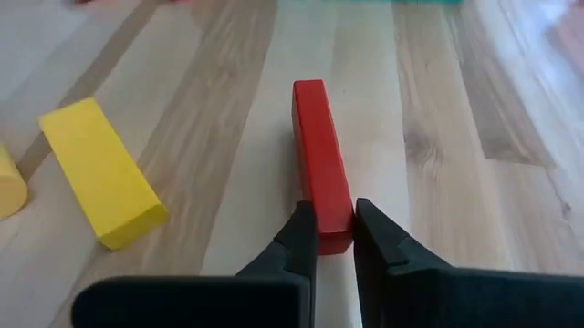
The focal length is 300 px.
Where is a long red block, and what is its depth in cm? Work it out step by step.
Pixel: (319, 158)
Edge pixels: (301, 170), (342, 162)
Size in pixels = √((342 - 301)² + (170 - 162)²) = 42 px
True size ≈ 1.6 cm
Depth = focal length × true size / size in pixels = 300 × 1.6 / 42 = 11.4 cm
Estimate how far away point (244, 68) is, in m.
0.188
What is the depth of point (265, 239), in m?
0.127
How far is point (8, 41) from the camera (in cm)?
18.9
